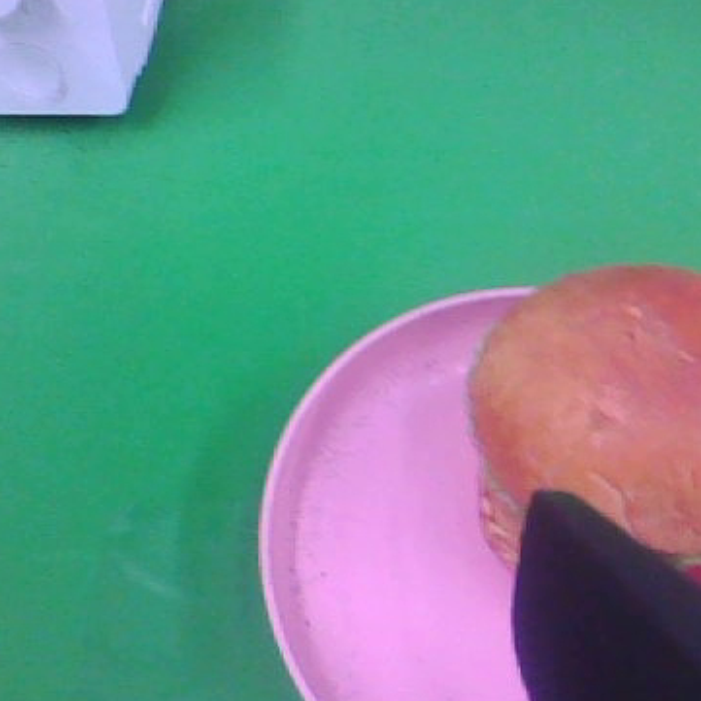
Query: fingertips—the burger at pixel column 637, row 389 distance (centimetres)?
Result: 18.8 centimetres
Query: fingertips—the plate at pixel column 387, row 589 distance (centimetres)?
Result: 23.9 centimetres
